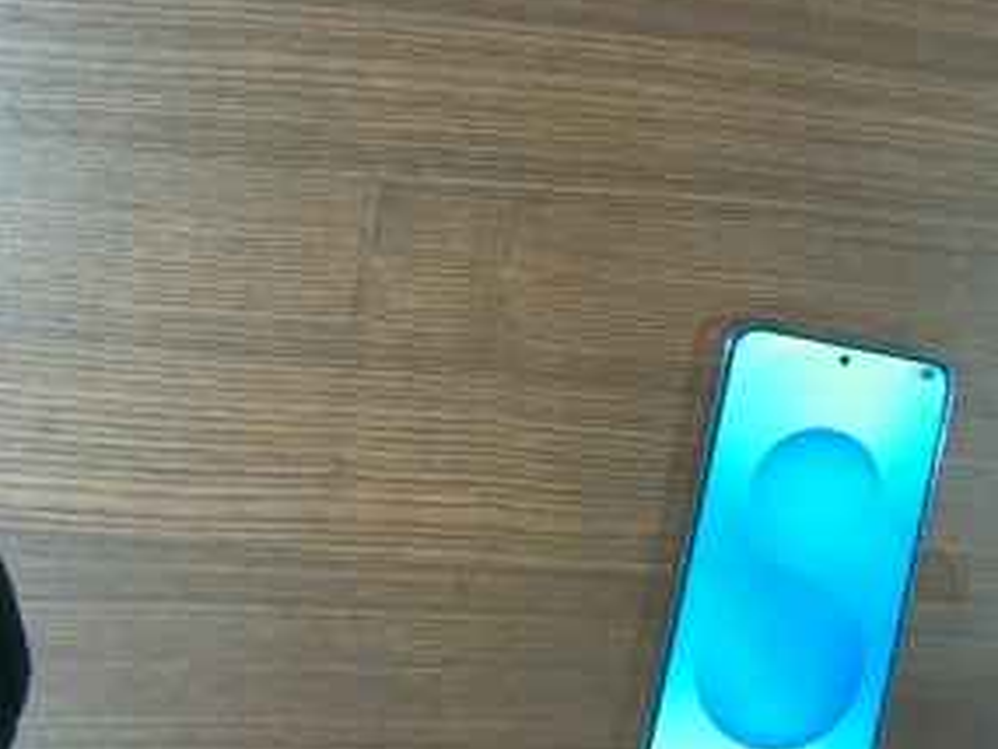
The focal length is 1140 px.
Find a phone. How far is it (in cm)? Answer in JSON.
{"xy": [835, 411], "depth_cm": 32.8}
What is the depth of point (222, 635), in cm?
30.7
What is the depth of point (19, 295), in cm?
29.7
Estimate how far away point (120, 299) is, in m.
0.30
